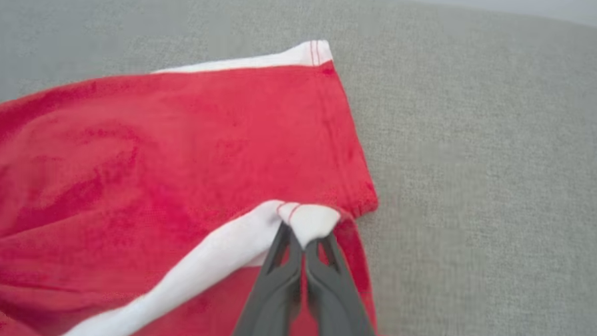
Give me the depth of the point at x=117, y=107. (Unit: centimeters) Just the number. 24.9
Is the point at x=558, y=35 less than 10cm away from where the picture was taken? no
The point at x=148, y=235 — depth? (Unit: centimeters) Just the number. 20.4
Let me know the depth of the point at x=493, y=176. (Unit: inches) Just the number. 8.9
